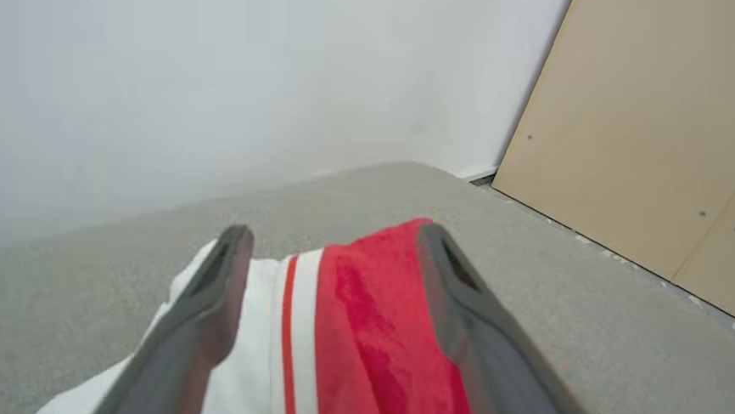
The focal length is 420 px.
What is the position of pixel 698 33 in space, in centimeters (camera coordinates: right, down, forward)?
(61.4, -32.3, 80.7)

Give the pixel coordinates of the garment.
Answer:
(358, 340)

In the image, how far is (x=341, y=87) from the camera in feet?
2.41

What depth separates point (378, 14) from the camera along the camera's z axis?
712 mm

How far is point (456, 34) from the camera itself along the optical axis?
0.87 m

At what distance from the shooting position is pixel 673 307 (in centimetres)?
43.9

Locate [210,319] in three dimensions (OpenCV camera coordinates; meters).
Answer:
(-0.030, 0.021, 0.077)

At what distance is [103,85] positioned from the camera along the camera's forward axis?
46.9 cm

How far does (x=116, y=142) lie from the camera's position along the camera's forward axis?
51.2 cm

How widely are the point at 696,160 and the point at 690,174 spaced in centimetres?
3.1

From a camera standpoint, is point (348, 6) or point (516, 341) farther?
point (348, 6)

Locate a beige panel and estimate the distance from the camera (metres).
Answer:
(715, 92), 0.807 metres

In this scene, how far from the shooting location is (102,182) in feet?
1.71

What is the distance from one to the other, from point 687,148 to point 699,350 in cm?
63.9

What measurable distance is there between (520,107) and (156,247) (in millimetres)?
1102

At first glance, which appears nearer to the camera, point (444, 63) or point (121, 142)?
point (121, 142)

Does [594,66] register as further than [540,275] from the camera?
Yes

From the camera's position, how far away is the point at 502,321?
0.08m

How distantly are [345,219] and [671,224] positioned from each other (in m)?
0.80
